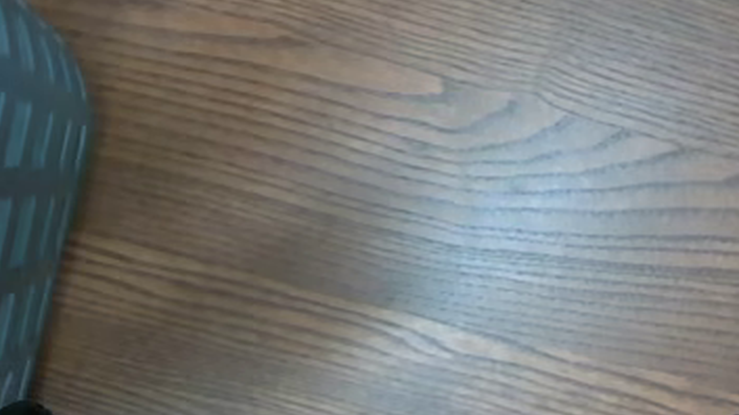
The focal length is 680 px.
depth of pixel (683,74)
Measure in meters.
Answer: 0.355 meters
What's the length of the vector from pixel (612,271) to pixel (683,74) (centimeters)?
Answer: 11.1 centimeters
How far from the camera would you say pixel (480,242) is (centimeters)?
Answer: 35.3 centimeters
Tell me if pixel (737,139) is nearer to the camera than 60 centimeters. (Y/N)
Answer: Y
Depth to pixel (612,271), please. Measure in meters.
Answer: 0.355 meters
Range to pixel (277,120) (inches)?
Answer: 13.8 inches
